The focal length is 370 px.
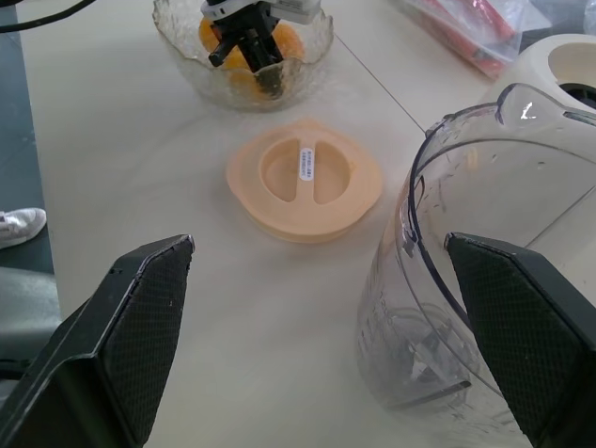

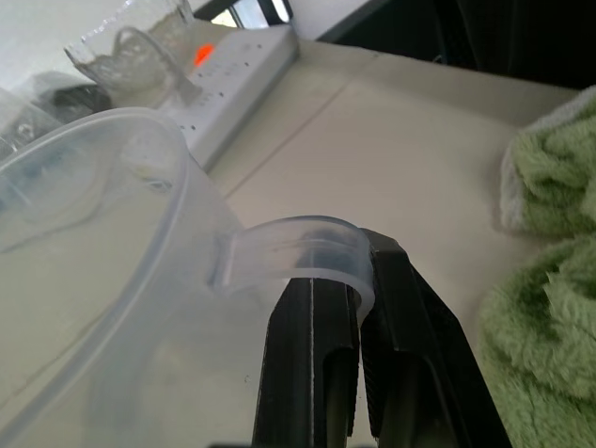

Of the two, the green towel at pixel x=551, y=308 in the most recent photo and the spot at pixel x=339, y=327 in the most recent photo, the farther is the green towel at pixel x=551, y=308 in the most recent photo.
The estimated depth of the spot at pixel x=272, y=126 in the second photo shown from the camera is 32 centimeters.
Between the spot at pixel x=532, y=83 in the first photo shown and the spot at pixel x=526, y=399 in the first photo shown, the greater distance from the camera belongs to the spot at pixel x=532, y=83 in the first photo shown.
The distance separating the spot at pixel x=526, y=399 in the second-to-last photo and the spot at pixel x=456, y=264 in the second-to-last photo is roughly 4 centimeters.
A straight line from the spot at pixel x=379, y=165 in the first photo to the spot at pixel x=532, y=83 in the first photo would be 16 centimeters long.
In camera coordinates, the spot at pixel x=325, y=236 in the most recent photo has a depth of 7 centimeters.
